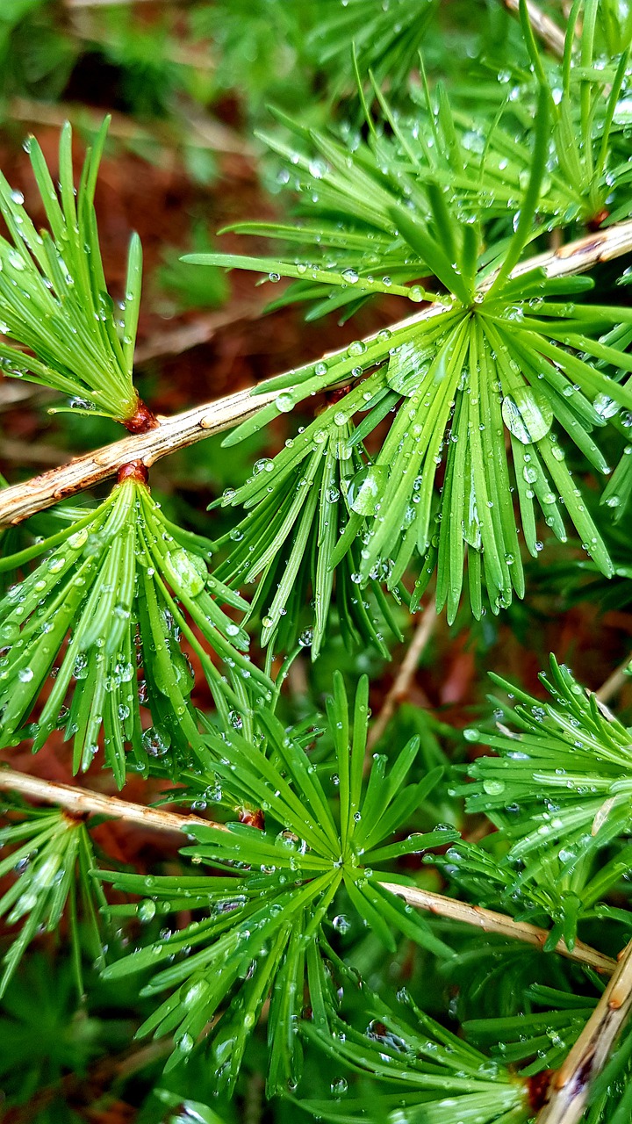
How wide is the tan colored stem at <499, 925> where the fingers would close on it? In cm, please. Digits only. 0.3
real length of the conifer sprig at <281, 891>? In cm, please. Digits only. 5.1
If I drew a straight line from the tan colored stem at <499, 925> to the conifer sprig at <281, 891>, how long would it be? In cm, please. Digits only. 3.2
